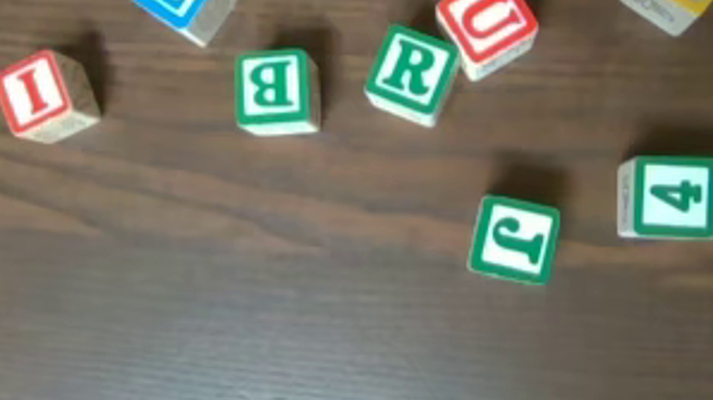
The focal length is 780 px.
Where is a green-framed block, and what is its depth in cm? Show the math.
Position in the image: (518, 226)
Endpoints: (477, 232), (556, 248)
Size in pixels = √((556 − 477)² + (248 − 232)²) = 81 px
True size ≈ 3.1 cm
Distance = focal length × true size ÷ size in pixels = 780 × 3.1 ÷ 81 = 29.9 cm
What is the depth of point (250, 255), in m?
0.348
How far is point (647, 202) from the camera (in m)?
0.291
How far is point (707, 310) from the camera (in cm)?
31.4
